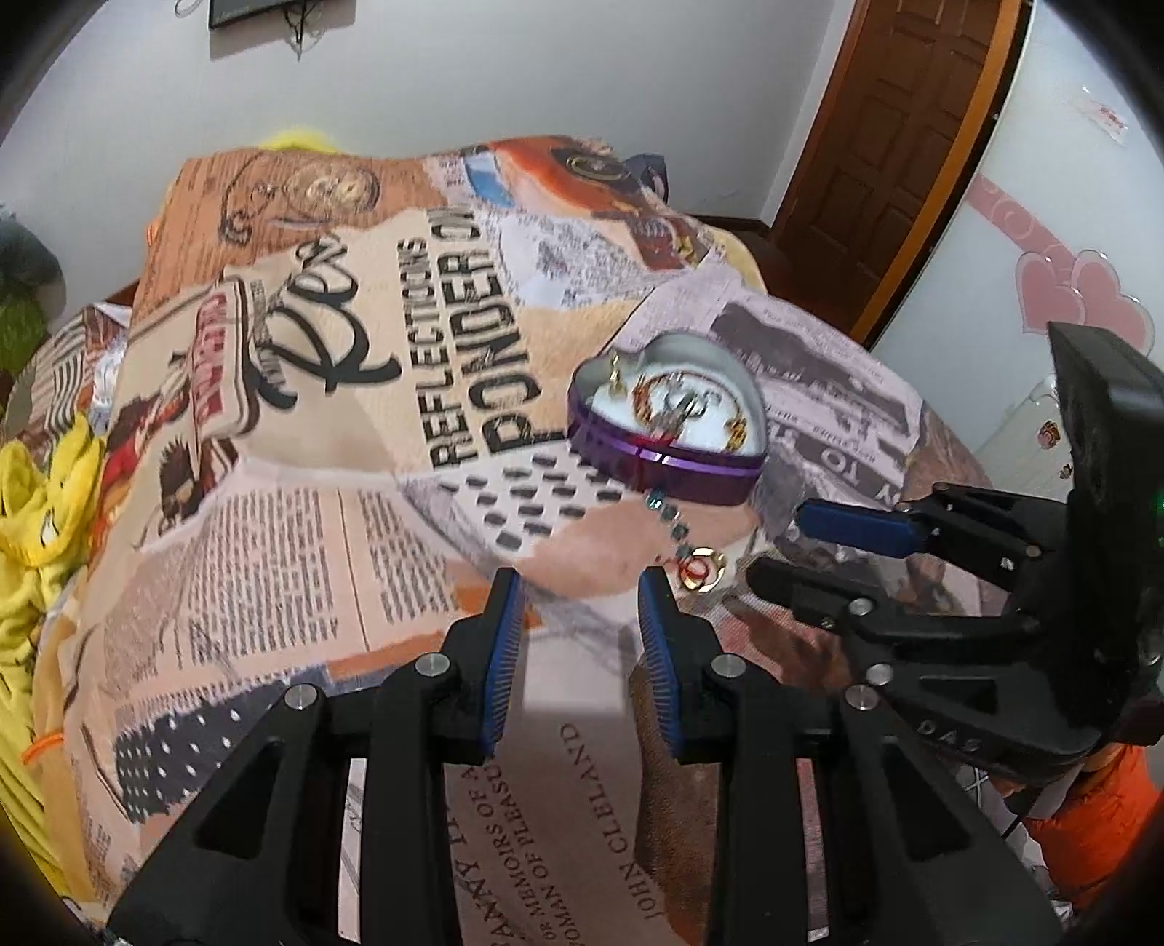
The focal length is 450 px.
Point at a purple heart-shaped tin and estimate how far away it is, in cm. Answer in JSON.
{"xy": [698, 476], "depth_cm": 19.6}
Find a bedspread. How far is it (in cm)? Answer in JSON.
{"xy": [348, 465], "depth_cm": 18.9}
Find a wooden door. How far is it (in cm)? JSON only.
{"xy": [895, 147], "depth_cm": 110.4}
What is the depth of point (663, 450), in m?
0.192
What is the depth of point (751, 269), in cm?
54.1
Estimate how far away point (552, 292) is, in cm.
30.1
